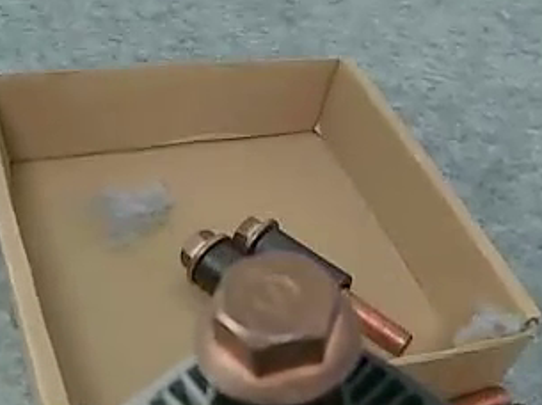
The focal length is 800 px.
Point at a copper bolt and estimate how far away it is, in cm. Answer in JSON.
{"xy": [279, 338], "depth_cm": 9.5}
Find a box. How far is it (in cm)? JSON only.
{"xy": [295, 142], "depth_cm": 35.6}
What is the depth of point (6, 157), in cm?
29.2
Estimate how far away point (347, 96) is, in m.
0.35
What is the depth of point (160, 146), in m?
0.33
